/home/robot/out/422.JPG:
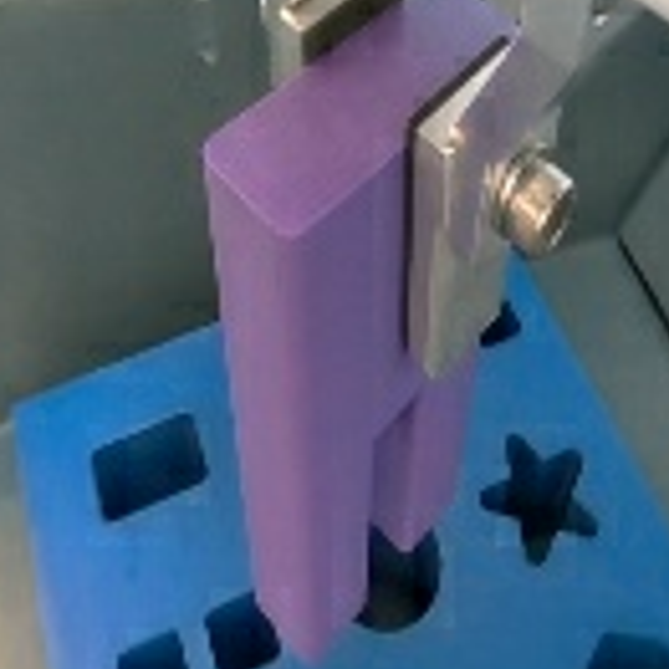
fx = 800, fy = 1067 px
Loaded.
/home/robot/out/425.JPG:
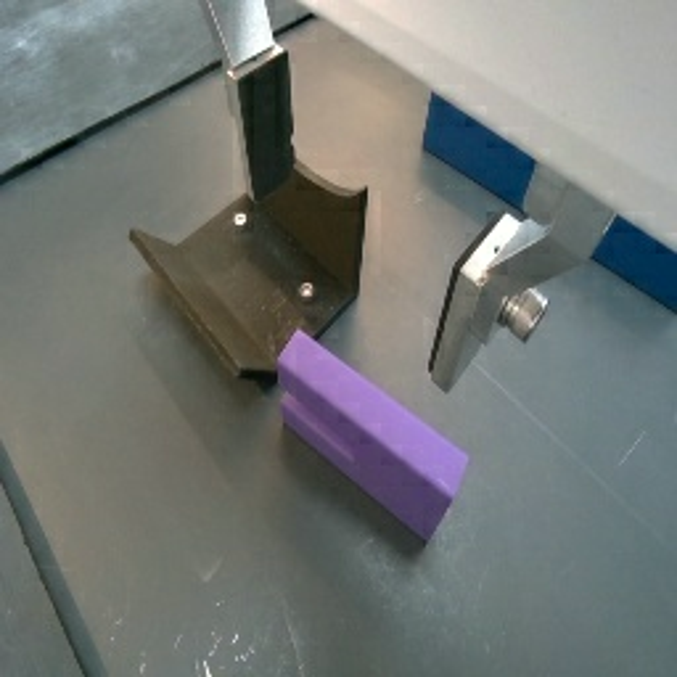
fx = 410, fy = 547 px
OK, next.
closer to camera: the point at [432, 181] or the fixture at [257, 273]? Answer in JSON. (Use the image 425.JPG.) {"result": "fixture at [257, 273]"}
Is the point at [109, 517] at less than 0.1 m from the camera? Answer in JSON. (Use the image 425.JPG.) {"result": false}
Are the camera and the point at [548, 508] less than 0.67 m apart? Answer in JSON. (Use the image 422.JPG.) {"result": true}
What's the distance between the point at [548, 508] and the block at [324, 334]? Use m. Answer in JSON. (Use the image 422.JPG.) {"result_m": 0.234}
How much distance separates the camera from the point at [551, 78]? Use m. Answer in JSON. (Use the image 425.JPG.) {"result_m": 0.062}
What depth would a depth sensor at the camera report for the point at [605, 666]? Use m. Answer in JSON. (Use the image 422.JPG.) {"result_m": 0.293}
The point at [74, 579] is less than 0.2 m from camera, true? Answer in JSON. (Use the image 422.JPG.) {"result": false}
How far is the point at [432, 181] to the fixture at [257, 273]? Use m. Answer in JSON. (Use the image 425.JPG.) {"result_m": 0.172}
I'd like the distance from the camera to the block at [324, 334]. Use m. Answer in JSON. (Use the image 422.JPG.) {"result_m": 0.129}
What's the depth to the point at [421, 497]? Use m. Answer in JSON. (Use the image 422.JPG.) {"result_m": 0.188}
